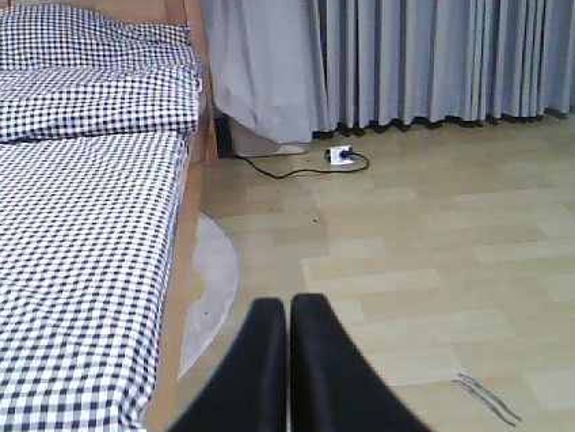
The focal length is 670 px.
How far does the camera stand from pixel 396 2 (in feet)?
9.206

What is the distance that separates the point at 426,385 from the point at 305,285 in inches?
19.85

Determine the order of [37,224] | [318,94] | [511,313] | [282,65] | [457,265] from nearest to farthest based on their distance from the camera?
1. [37,224]
2. [511,313]
3. [457,265]
4. [282,65]
5. [318,94]

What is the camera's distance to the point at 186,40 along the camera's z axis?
254.2 centimetres

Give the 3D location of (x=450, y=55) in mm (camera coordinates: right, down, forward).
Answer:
(716, -704, 2919)

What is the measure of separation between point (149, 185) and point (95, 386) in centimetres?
62.3

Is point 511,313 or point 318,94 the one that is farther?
point 318,94

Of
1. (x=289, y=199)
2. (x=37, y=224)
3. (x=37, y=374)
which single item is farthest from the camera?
(x=289, y=199)

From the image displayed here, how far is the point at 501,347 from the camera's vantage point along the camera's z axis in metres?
1.643

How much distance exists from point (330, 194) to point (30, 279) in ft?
4.943

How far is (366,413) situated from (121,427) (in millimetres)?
785

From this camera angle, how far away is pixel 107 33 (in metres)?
2.389

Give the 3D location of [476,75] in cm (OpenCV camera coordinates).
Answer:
(82.8, -61.5, 292.5)

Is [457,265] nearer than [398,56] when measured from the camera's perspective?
Yes

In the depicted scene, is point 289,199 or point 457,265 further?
point 289,199

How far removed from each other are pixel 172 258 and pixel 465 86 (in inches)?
80.17

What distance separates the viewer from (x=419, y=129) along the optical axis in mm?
3044

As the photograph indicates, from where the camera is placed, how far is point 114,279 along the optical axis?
1068mm

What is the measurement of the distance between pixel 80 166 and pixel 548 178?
1.730 meters

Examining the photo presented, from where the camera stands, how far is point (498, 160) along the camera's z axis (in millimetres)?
2673

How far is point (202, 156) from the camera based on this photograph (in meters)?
2.082

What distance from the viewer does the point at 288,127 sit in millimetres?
2778

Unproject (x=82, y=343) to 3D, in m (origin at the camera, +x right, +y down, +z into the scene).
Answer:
(-0.275, 0.169, 0.919)
